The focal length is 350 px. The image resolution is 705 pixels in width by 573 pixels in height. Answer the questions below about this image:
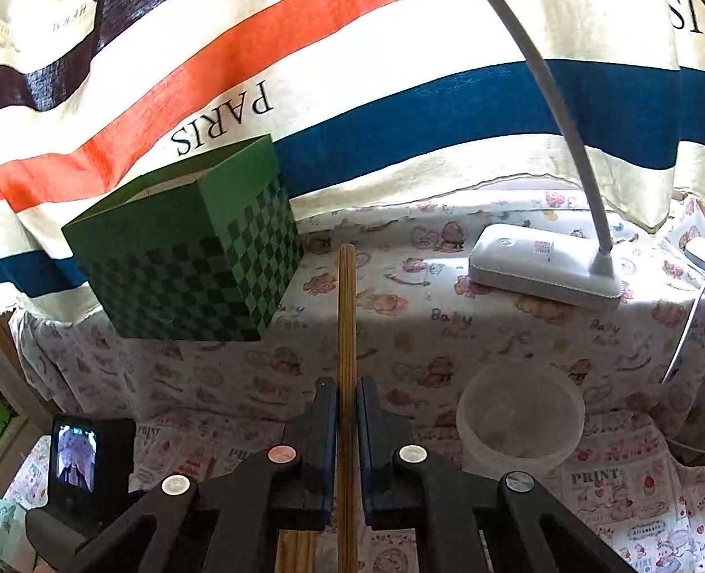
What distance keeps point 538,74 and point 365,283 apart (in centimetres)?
21.9

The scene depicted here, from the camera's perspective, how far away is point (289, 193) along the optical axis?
34.9 centimetres

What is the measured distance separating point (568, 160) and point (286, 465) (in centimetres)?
28.9

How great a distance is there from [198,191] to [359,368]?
19.1 cm

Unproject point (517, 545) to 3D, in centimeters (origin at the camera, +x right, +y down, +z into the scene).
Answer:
(3.3, 5.1, 4.9)

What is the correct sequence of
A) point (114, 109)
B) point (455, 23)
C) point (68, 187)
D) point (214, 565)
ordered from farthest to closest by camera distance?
point (68, 187) > point (114, 109) > point (455, 23) > point (214, 565)

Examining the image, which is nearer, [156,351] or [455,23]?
[455,23]

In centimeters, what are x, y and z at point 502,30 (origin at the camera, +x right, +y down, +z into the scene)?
(11.6, -19.9, 19.5)

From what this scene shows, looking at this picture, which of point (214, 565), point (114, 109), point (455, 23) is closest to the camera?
point (214, 565)

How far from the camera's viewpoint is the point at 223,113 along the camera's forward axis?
1.037 ft

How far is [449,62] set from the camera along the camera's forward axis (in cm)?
23.4

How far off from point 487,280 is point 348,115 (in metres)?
0.19

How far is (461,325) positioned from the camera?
0.815 ft

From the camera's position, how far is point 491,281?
0.839 ft

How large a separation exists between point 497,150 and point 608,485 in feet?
1.07

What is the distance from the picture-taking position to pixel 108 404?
1.461ft

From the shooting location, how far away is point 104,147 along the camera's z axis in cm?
25.8

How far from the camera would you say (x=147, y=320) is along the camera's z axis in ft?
0.89

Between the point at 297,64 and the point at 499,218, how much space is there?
245 mm

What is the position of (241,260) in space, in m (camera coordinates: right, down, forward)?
(-0.079, -0.019, 0.238)

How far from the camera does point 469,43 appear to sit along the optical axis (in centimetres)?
21.5

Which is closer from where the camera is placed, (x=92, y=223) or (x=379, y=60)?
(x=92, y=223)

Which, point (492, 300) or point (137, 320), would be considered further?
point (137, 320)
